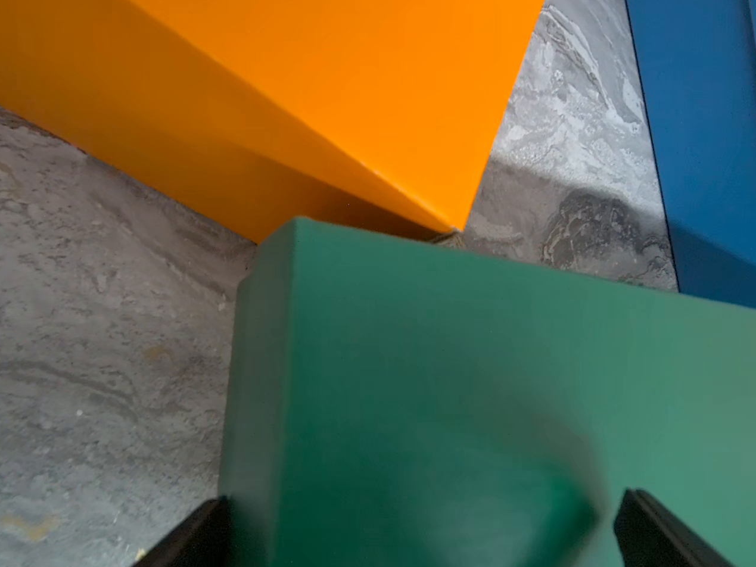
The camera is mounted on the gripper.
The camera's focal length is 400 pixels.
- What is the depth gap between the gripper fingertips and the orange box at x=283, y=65, along the approach direction only, in inches? Use a full sentence.
- The along-axis distance from the fingertips to the orange box works out to 1.2 inches.
- Please say if the orange box is on the left or right of the tool. Use a full sentence.
- To line up with the orange box, the gripper must shift left.
- Up or down in the image to point at the orange box? Use a full sentence.
- In the wrist camera image, pointing straight at the orange box requires the gripper to move up.
